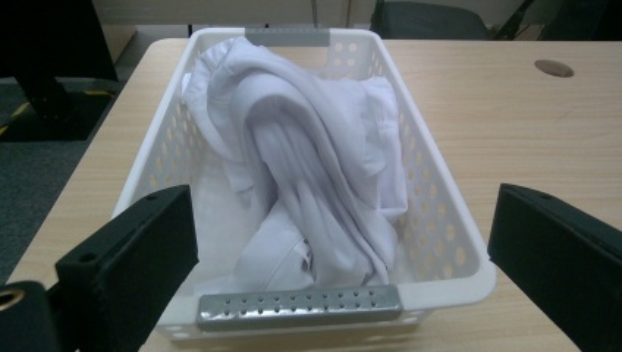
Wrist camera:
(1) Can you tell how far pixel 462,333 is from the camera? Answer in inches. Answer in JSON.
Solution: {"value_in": 7.5}
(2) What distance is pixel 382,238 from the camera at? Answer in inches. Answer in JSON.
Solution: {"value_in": 7.1}
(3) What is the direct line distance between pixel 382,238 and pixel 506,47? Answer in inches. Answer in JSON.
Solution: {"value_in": 17.7}
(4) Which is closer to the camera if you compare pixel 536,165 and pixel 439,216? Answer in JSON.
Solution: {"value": "pixel 439,216"}
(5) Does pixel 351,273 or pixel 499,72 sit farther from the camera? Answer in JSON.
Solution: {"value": "pixel 499,72"}
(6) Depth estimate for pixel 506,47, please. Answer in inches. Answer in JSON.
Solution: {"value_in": 18.7}
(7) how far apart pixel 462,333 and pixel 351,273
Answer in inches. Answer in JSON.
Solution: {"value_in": 3.6}
